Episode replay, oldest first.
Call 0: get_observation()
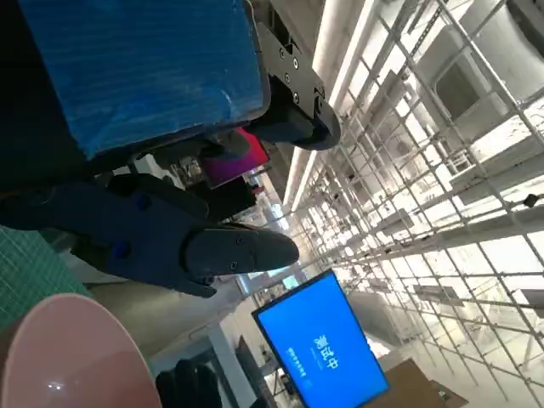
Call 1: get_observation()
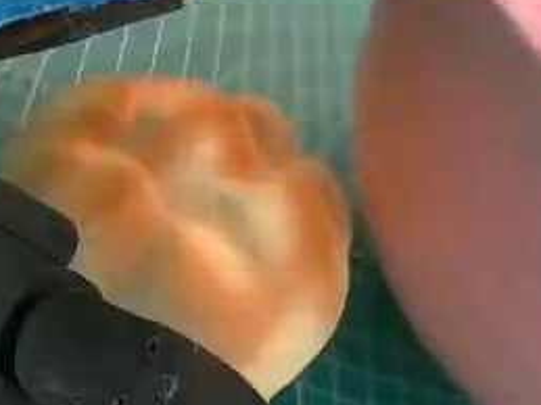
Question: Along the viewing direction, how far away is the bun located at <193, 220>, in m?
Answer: ~0.14 metres

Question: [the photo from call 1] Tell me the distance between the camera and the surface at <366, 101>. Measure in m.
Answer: ~0.17 metres

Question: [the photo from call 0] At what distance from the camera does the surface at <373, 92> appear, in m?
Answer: ~3.74 metres

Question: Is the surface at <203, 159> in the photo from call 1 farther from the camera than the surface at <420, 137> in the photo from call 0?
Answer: no

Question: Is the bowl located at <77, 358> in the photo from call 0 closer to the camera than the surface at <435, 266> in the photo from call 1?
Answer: no

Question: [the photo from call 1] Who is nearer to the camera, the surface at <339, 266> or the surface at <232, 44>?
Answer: the surface at <339, 266>

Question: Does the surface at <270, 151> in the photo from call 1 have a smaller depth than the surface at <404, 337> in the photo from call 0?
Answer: yes

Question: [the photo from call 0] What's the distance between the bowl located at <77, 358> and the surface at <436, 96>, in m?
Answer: ~3.11 metres

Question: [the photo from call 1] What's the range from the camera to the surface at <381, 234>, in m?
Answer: ~0.17 metres

